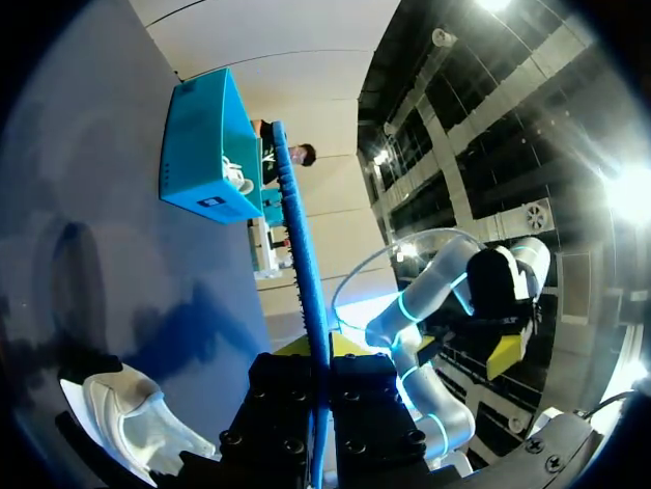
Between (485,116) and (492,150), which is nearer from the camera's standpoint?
(485,116)

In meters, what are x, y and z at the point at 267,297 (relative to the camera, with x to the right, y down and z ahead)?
(-0.591, 0.542, 2.156)

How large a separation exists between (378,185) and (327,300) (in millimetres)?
5127

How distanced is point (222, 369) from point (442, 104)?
5.292 m

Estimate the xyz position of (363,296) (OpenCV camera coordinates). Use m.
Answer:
(0.385, 0.527, 2.168)

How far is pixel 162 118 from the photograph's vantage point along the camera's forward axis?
0.987 ft

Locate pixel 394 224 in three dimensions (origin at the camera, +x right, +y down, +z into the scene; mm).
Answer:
(2084, -599, 6399)

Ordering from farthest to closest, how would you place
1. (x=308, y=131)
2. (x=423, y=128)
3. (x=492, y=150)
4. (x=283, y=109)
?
(x=423, y=128) → (x=492, y=150) → (x=308, y=131) → (x=283, y=109)

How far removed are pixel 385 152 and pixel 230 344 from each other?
253.52 inches

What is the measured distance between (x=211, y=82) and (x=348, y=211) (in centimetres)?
231.2

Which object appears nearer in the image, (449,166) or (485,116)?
(485,116)

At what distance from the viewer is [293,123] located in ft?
7.330

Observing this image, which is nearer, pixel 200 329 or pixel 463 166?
pixel 200 329

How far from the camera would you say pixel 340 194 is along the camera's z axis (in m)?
2.647

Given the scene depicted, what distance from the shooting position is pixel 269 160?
1.781 meters

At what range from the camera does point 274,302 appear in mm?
2144

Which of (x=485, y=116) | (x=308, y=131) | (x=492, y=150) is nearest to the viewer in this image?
(x=308, y=131)

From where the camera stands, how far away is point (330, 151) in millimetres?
2733

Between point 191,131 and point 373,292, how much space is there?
212.9cm

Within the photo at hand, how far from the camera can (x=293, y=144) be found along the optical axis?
2.528m

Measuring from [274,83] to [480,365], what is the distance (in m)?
6.386

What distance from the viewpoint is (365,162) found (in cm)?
638.7

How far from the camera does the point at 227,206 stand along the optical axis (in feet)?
1.593
